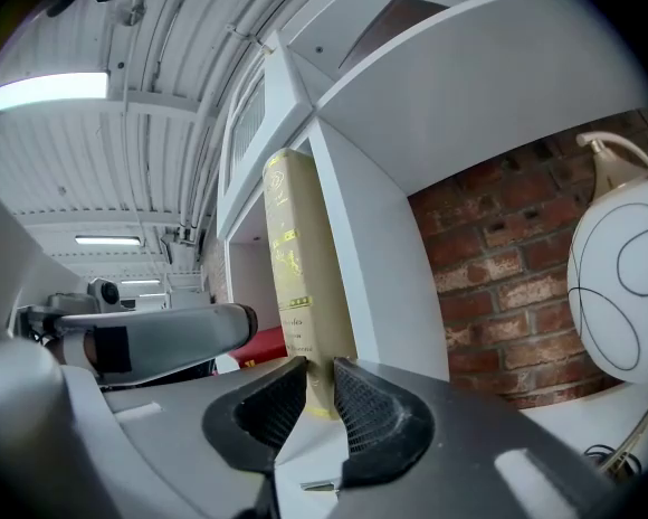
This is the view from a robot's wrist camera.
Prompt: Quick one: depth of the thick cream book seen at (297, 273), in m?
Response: Approximately 0.117 metres.

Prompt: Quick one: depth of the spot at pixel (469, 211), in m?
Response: Approximately 0.267 metres.

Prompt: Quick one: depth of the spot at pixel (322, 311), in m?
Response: Approximately 0.112 metres.

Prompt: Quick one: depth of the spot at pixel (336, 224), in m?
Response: Approximately 0.115 metres.

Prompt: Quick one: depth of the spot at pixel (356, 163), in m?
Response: Approximately 0.154 metres.

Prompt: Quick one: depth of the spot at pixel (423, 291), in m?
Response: Approximately 0.192 metres.

